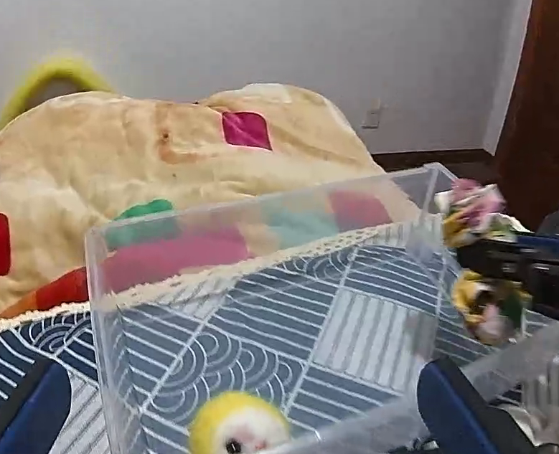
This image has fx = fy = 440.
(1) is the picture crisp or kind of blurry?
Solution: it's kind of soft and blurry, especially over on the right side.
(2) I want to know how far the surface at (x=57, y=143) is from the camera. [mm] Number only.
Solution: 629
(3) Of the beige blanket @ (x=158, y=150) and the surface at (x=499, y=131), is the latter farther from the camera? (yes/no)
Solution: yes
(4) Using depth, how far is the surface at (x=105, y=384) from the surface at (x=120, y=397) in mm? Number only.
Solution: 20
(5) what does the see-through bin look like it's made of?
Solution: it looks like it's made of clear plastic.
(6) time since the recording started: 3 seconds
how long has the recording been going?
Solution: it's been going for 3 seconds.
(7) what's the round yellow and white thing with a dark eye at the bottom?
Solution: it looks like a fuzzy stuffed toy with a little face.
